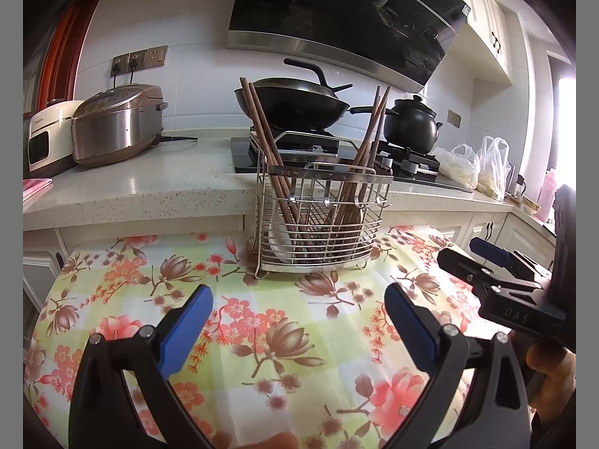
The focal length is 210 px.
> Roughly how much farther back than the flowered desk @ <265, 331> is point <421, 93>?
About 70.1 cm
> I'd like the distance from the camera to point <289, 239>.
About 24.4 cm
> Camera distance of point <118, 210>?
About 21.8 cm
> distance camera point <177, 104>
About 62.6 cm
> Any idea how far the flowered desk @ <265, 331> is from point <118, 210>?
About 25.7 cm
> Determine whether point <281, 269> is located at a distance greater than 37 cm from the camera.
No
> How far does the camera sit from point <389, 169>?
About 24.4 cm
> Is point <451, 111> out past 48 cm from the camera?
Yes
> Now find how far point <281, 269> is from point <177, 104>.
About 78.6 cm
